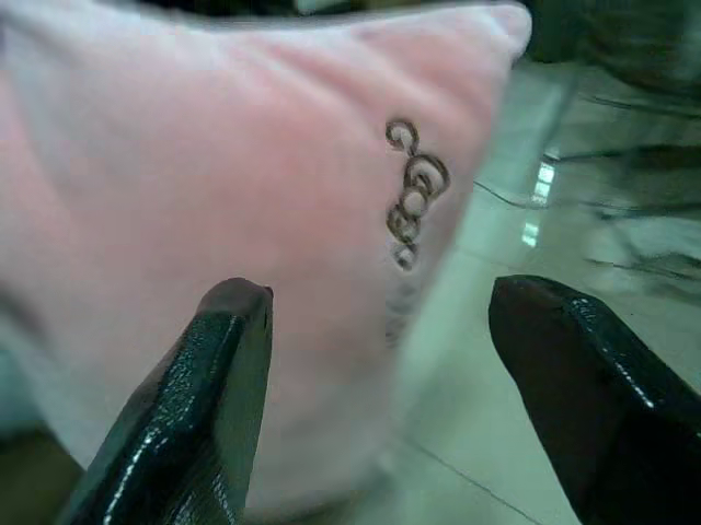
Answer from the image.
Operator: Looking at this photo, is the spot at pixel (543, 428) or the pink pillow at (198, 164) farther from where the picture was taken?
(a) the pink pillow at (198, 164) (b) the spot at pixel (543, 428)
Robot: (a) the pink pillow at (198, 164)
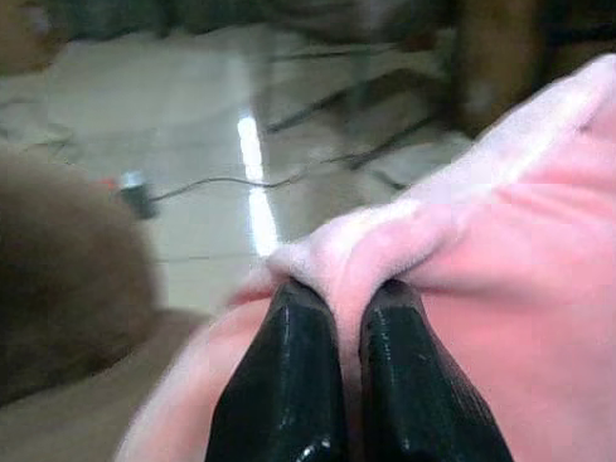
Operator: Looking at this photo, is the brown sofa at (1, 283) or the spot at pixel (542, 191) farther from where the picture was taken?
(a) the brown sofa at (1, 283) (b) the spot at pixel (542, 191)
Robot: (a) the brown sofa at (1, 283)
